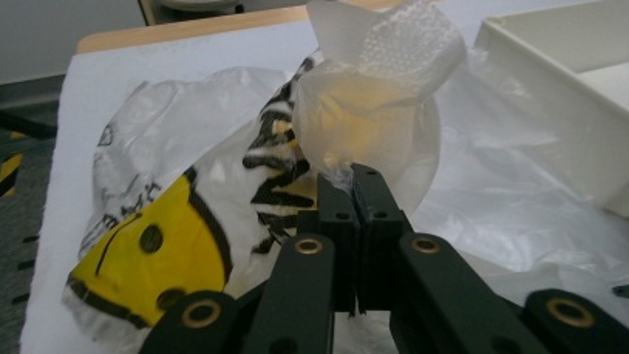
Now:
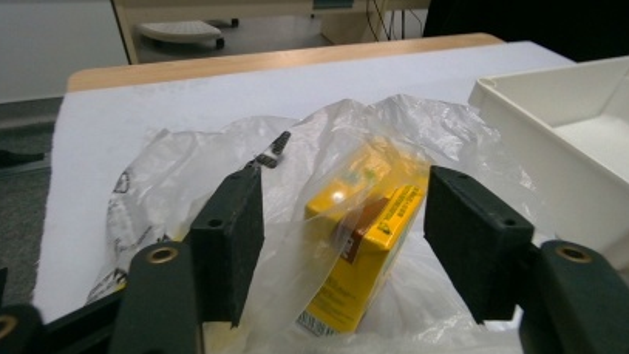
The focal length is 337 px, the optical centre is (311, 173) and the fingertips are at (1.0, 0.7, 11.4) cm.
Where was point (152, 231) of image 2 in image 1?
[139, 178]
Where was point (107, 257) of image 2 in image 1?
[95, 205]
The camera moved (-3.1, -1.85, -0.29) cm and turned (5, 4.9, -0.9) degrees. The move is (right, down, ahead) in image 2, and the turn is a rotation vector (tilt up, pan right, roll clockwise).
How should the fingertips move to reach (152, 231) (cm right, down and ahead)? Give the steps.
Same point in image 1: (139, 178)
Lens distortion: small
Without the rotation = (139, 178) rotated by (-5, -4.9, 0.9) degrees = (100, 205)
Shift in x = 100 - 152 = -52 px
Pixels from centre = 100 - 311 = -211 px
Depth = (focal length × move right - pixels from centre × move ahead) / shift = (337 × (-3.1) - (-211) × (-0.29)) / (-52) = (-1044.7 - 61.19) / (-52) = -1105.89 / (-52) = 21.3 cm
Right of the camera = (x - centre x) × depth / focal length = (152 - 311) × 21.3 / 337 = -10.0 cm
Down from the camera = (y - centre y) × depth / focal length = (231 - 173) × 21.3 / 337 = 3.7 cm
From the fingertips = (right, down, depth) - fingertips = (-10.0, 3.7, 21.3) - (1.0, 0.7, 11.4) = (-11.0, 3.0, 9.9) cm
Between the fingers? no
